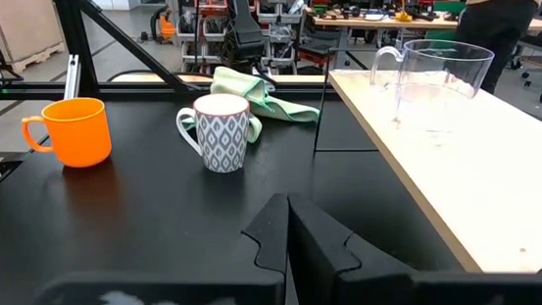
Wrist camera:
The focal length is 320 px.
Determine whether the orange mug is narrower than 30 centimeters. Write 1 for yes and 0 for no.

1

